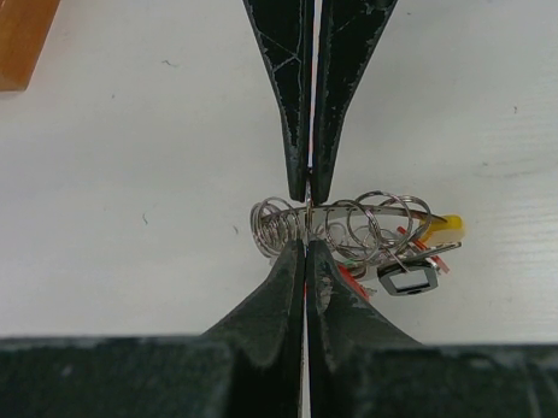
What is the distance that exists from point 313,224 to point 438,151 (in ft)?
0.493

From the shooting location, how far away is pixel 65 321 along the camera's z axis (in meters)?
0.360

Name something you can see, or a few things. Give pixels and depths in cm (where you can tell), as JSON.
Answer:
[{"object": "long yellow tag", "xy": [447, 223], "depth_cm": 18.8}, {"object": "wooden compartment tray", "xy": [10, 23], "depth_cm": 43.7}, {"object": "silvery coiled keyring", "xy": [342, 223]}, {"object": "small dark tag", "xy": [407, 280], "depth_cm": 18.2}]

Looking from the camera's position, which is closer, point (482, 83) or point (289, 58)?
point (289, 58)

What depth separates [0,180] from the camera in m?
0.434

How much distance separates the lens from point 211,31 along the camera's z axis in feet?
1.279

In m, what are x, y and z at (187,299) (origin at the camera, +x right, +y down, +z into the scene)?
(-0.061, 0.061, 0.324)

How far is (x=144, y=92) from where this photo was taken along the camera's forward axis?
0.398 metres

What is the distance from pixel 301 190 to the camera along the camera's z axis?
0.157m

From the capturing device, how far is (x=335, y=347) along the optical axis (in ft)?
0.232

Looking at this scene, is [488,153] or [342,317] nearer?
[342,317]

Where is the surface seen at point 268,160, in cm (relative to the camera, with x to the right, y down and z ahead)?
(-0.7, -3.4, 33.1)

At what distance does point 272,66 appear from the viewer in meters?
0.123

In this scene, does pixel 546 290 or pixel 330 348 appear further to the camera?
pixel 546 290

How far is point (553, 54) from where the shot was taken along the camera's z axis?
0.896 feet

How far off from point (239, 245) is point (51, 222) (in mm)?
175

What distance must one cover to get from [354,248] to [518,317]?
13.2 centimetres

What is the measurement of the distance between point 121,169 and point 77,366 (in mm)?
368
